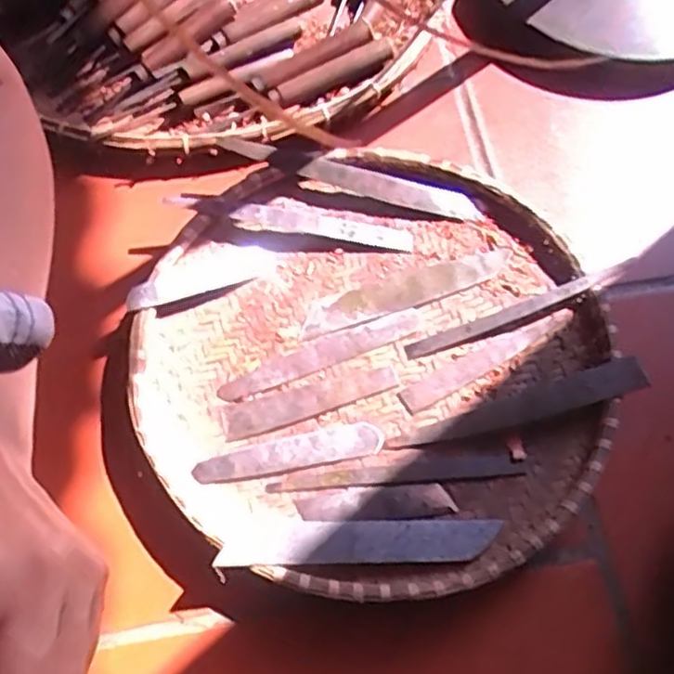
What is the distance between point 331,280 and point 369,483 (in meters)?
0.158

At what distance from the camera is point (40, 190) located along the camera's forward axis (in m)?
0.346

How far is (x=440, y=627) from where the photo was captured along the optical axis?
467 mm

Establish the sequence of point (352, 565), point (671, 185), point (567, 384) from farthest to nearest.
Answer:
1. point (671, 185)
2. point (567, 384)
3. point (352, 565)

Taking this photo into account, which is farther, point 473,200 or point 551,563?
point 473,200

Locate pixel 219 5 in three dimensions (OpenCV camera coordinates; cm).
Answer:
(-9.7, -27.4, 58.2)

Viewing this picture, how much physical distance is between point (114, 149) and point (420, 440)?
330 mm

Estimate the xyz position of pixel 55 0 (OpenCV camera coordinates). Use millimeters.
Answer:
(-241, -288, 603)

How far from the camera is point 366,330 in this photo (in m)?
0.524

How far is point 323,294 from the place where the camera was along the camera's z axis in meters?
0.541

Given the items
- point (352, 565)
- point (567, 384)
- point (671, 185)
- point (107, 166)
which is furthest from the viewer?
point (671, 185)

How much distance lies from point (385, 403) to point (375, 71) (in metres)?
0.278

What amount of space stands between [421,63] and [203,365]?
0.328m

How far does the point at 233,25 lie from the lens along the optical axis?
583mm

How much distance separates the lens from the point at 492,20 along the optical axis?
641mm

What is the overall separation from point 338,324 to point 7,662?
36.2 centimetres

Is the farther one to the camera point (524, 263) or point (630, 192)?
point (630, 192)

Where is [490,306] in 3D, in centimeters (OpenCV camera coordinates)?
(11.6, -2.3, 53.5)

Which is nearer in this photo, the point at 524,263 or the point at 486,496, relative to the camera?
the point at 486,496

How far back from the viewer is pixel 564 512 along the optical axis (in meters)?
0.456

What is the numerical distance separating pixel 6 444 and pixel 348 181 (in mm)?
363

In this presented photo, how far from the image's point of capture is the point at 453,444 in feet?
1.629

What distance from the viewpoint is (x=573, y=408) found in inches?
19.49
